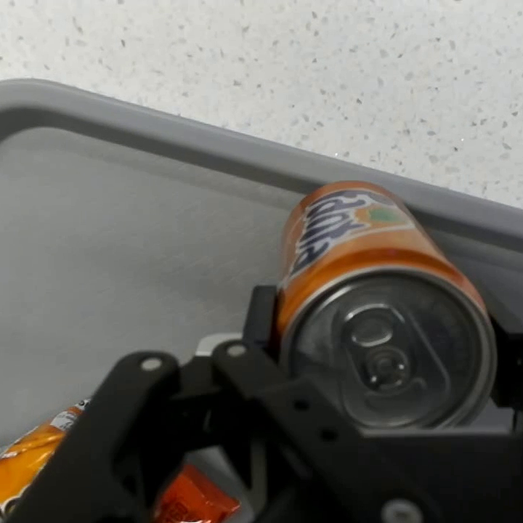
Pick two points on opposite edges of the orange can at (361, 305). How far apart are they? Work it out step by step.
True span ≈ 5.3 cm
Edge pixels: (278, 305), (484, 305)
Span in pixels = 484 - 278 = 206 px
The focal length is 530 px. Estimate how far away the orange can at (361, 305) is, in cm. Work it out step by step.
Distance from the camera = focal length × true span / span in pixels = 530 × 5.3 / 206 = 13.6 cm
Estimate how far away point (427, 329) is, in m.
0.14
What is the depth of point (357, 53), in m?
0.22
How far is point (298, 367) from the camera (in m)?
0.14
